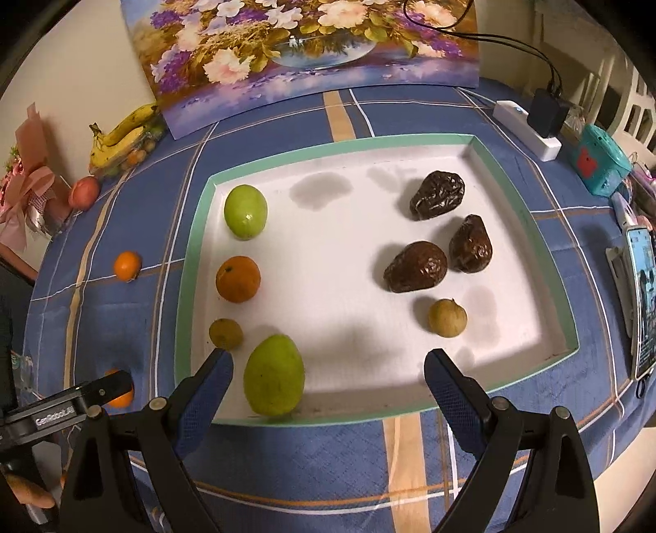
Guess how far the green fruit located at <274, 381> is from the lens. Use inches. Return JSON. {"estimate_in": 5.3}
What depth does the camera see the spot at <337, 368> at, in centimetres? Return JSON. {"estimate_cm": 16.3}
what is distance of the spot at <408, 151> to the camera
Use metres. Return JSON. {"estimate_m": 0.226}
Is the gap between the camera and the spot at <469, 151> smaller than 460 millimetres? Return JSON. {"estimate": true}
